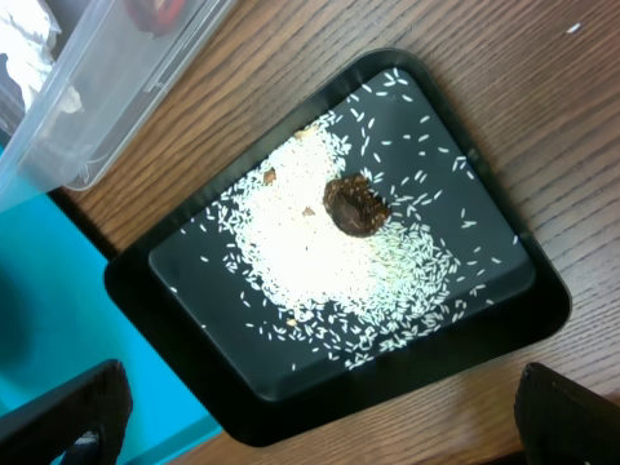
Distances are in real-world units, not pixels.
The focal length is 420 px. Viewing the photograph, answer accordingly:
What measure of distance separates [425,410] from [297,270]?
0.152m

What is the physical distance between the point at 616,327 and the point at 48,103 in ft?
1.136

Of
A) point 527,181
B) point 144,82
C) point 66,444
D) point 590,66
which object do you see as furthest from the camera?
point 144,82

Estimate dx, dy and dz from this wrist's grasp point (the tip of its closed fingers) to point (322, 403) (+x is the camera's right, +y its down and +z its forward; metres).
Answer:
(0.008, 0.099, 0.233)

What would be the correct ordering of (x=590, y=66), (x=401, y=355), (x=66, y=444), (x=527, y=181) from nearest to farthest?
(x=66, y=444) < (x=590, y=66) < (x=527, y=181) < (x=401, y=355)

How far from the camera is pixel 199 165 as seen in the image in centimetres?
30.2

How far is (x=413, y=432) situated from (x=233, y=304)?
0.180 m

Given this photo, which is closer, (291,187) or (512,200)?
(512,200)

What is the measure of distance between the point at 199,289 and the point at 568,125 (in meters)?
0.280

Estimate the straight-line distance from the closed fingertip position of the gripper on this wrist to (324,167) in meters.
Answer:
0.192

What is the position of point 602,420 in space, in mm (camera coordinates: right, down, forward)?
(47, 30, 66)

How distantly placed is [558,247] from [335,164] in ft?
0.486

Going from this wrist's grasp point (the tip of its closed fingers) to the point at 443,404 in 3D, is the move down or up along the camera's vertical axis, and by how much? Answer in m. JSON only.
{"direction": "down", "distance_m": 0.099}

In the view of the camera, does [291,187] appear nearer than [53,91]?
No

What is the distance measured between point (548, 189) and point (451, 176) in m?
0.056

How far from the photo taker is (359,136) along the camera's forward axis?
259mm

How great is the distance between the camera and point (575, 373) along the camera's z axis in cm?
28.1

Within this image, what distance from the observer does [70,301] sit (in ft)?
1.276

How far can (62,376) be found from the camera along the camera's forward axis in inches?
17.07

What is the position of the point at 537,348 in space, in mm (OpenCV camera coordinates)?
(157, 79, 282)

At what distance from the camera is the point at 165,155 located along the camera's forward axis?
307mm

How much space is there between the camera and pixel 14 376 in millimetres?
457

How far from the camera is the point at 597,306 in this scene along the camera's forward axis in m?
0.260

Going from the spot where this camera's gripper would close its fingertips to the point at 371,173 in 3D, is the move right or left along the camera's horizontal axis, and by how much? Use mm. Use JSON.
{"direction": "right", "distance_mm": 37}

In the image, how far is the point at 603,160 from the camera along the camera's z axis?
22.9 cm

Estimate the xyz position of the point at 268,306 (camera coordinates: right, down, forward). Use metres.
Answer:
(-0.032, 0.057, 0.327)

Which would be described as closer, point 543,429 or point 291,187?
point 543,429
